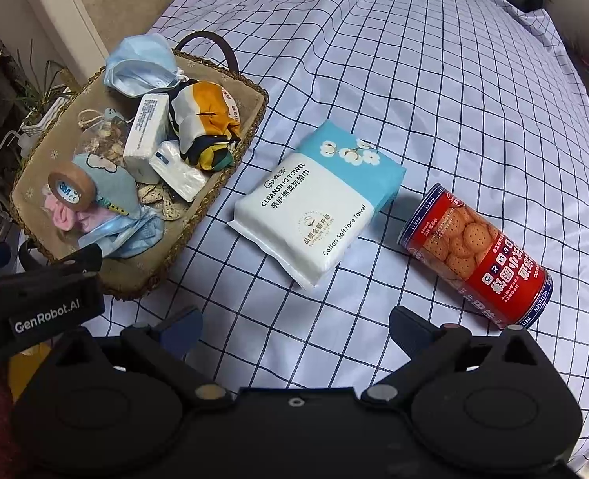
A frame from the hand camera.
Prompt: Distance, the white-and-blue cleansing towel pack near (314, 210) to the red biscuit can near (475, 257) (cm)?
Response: 14.5 centimeters

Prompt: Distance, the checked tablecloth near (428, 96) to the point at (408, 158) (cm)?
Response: 10.7 centimeters

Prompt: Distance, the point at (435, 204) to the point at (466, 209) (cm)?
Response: 3.1 centimeters

